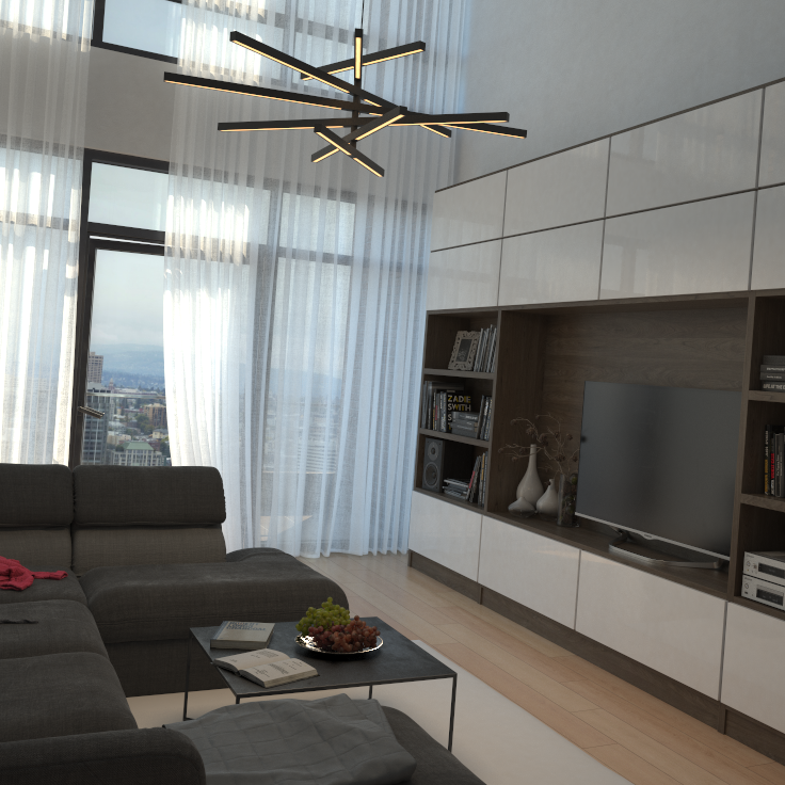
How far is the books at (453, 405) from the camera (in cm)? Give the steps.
Endpoints: (450, 391), (450, 432)
Actual size ≈ 26.1 cm
Apparent size = 432 - 391 = 41 px
Focal length ≈ 950 px
Depth = focal length · actual size / apparent size = 950 · 26.1 / 41 = 604.8 cm
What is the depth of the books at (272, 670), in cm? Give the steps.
Endpoints: (214, 660), (317, 674)
Actual size ≈ 31.9 cm
Apparent size = √((317 - 214)² + (674 - 660)²) = 104 px
Depth = focal length · actual size / apparent size = 950 · 31.9 / 104 = 291.4 cm
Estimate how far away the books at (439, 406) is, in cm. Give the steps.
Endpoints: (441, 382), (441, 431)
Actual size ≈ 32.1 cm
Apparent size = 431 - 382 = 49 px
Depth = focal length · actual size / apparent size = 950 · 32.1 / 49 = 622.3 cm
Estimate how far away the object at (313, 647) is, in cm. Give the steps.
Endpoints: (295, 643), (383, 644)
Actual size ≈ 29.5 cm
Apparent size = √((383 - 295)² + (644 - 643)²) = 88 px
Depth = focal length · actual size / apparent size = 950 · 29.5 / 88 = 318.5 cm
